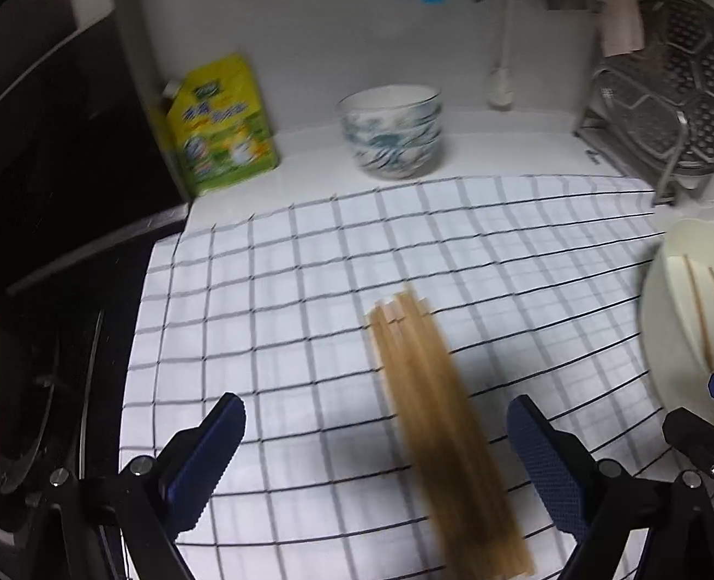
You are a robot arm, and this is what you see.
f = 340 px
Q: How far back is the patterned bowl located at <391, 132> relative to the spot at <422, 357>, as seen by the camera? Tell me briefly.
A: Around 7.4 cm deeper.
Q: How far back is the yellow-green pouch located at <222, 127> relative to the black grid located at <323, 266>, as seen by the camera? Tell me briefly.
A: Around 6.4 cm deeper.
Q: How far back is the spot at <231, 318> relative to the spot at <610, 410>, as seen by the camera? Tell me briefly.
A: Around 8.5 cm deeper.
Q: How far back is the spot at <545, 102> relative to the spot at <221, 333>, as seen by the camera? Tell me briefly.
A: Around 16.5 cm deeper.
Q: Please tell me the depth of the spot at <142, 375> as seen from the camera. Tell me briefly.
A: Roughly 25.1 cm from the viewpoint.
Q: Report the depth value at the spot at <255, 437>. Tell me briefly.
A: 22.3 cm, roughly.
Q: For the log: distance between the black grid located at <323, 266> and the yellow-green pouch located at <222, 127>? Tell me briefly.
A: Around 25.1 cm.
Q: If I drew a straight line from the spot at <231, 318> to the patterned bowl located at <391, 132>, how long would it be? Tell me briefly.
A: Around 24.4 cm, point to point.
